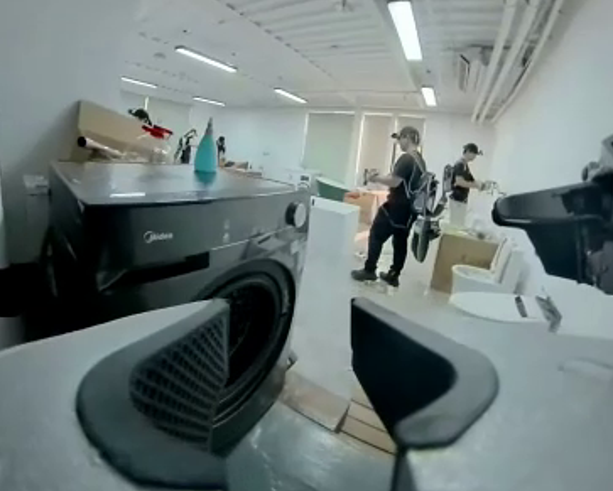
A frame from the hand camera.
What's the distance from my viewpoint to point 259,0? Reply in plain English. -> The distance from the camera to point 259,0 is 6.3 feet.
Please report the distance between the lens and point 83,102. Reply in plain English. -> From where the picture was taken, point 83,102 is about 3.4 feet away.
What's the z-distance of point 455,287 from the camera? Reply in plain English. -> Measured from the camera, point 455,287 is 7.6 feet away.
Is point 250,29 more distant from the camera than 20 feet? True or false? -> false
